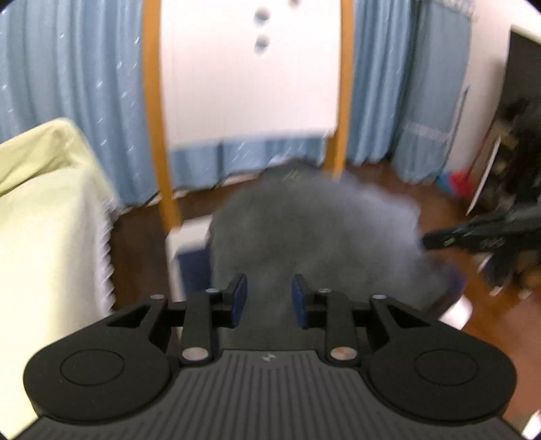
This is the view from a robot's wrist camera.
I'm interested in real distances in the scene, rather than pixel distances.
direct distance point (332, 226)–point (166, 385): 22 cm
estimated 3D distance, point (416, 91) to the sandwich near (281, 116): Not in this picture
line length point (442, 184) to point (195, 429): 209 cm
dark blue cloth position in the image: (194, 267)
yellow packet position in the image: No yellow packet visible
